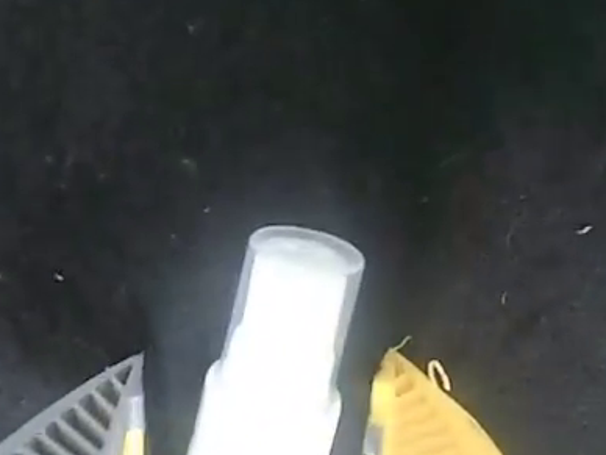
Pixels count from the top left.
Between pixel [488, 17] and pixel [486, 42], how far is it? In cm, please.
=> 0.4
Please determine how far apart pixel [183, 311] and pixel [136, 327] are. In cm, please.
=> 0.8
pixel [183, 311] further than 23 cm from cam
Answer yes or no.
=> No.
